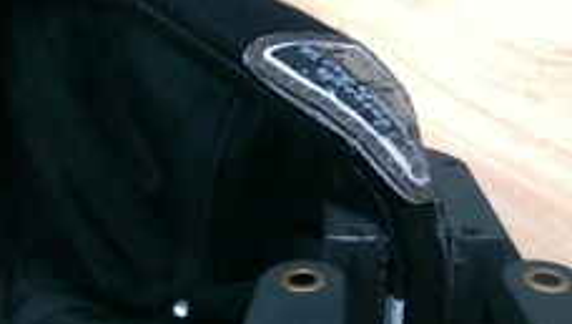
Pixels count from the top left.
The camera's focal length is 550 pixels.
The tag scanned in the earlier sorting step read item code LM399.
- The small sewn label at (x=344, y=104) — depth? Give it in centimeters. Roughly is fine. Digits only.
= 8
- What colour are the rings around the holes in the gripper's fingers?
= Copper or bronze
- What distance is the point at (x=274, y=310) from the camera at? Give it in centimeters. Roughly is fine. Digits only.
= 7
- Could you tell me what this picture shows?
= A dark gripper is holding the edge of a black fabric item with a stitched patch on it, above a light wood-look surface.
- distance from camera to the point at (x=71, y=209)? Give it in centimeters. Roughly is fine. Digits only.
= 19
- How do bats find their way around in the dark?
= Many bats use echolocation, making high-pitched calls and listening for the echoes.
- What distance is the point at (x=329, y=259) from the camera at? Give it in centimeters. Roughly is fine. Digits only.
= 8
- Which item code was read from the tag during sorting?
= The item code was LM399.
